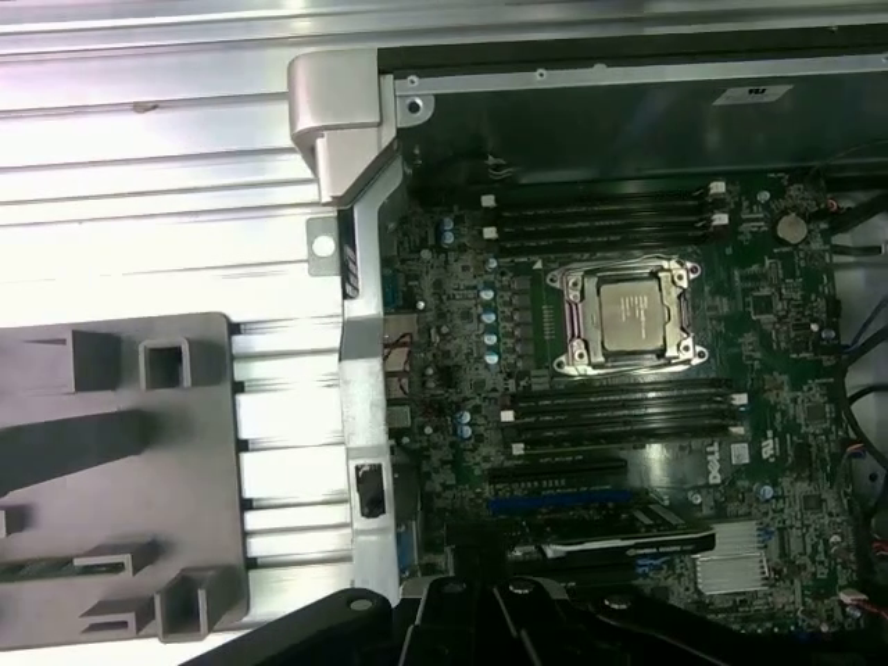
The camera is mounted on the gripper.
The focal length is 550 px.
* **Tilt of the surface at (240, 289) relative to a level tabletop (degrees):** 0
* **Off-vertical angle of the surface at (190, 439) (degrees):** 87
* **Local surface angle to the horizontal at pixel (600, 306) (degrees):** 7
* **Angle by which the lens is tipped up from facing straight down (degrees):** 3
